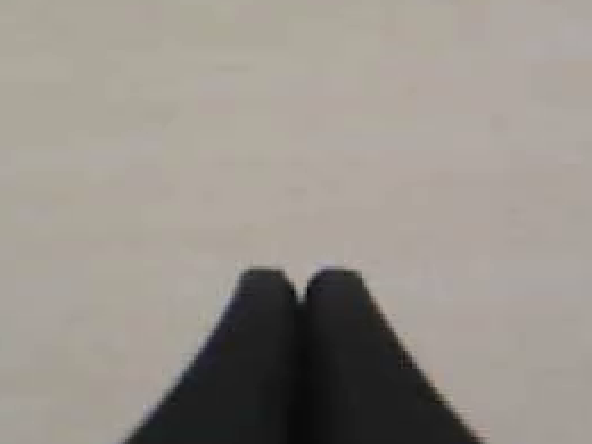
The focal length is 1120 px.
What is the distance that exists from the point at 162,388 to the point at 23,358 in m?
0.046

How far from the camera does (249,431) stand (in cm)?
8.5

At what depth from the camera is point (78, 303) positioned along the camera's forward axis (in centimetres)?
36.8

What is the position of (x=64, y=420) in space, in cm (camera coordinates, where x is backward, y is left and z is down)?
(-33.5, 6.7, 5.6)

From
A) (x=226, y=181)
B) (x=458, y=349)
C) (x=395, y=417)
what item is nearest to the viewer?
(x=395, y=417)

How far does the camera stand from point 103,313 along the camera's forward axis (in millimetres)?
365

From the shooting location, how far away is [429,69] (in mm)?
452

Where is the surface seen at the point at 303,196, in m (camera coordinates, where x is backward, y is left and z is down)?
(-0.399, -0.003, -0.009)

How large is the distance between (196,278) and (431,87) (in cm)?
13.2

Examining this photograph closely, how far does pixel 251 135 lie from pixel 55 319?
108 mm

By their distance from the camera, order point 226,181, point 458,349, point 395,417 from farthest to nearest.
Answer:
point 226,181
point 458,349
point 395,417

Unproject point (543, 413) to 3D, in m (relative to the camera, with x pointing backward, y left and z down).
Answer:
(-0.325, -0.068, 0.052)

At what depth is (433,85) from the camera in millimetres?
444

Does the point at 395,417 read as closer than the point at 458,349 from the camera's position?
Yes

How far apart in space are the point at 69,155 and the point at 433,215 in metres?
0.140

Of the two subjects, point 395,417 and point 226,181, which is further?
point 226,181

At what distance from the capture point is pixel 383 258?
1.229ft

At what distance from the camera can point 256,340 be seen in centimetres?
9.9

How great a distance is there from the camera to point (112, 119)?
0.441 m

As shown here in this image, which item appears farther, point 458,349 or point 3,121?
point 3,121

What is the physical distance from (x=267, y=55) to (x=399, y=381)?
1.256ft

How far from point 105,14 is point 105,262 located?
0.162 metres

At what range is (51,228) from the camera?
0.396 metres
